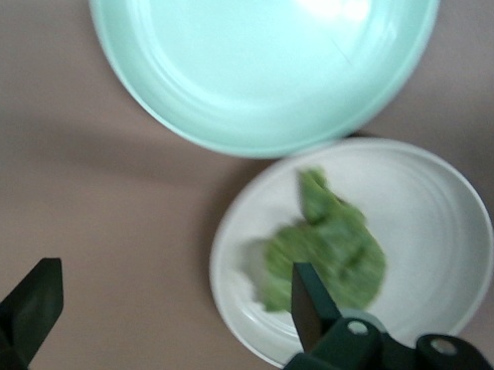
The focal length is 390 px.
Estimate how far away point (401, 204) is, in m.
0.283
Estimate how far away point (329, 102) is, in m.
0.254
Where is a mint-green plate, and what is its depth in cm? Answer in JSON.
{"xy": [265, 15], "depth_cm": 24.5}
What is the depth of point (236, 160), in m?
0.279
